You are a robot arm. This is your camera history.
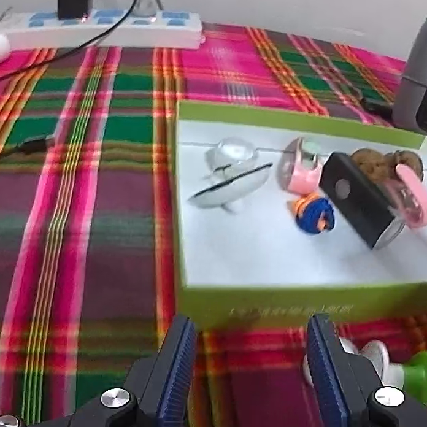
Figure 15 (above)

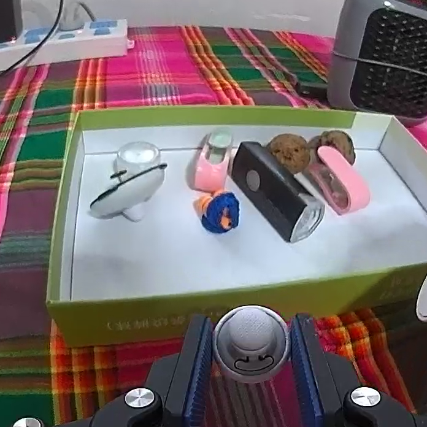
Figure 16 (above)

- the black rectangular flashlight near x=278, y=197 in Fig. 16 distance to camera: 209 mm
